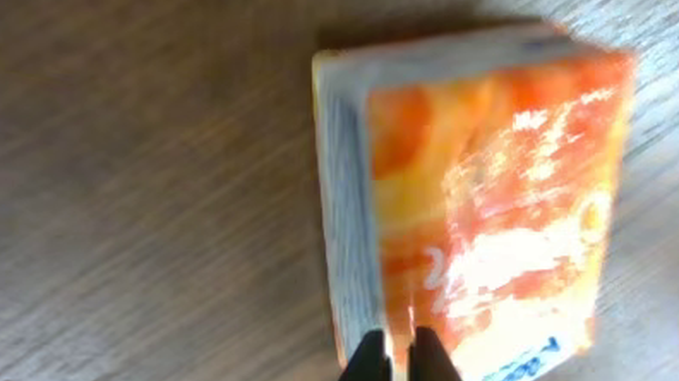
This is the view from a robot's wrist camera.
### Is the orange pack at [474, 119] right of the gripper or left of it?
Right

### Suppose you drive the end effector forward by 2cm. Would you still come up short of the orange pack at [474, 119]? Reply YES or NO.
NO

